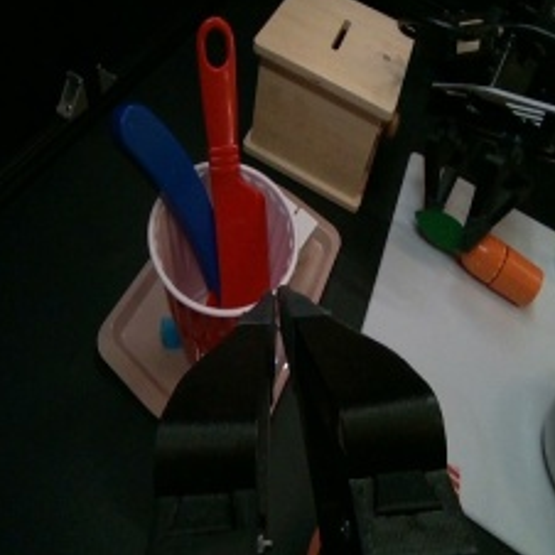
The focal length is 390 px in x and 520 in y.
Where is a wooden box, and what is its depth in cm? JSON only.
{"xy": [332, 67], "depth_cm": 38.5}
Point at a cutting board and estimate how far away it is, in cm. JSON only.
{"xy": [497, 369], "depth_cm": 37.0}
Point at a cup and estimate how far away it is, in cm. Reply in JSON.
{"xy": [202, 327], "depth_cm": 23.9}
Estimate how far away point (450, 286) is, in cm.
41.4
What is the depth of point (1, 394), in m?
0.294
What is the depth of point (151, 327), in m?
0.335
